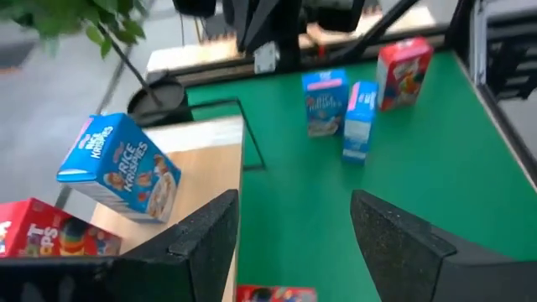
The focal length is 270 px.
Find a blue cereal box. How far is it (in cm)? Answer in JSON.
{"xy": [116, 168], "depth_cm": 24.8}
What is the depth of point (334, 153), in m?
0.50
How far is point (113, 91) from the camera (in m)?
2.10
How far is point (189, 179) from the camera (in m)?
0.35
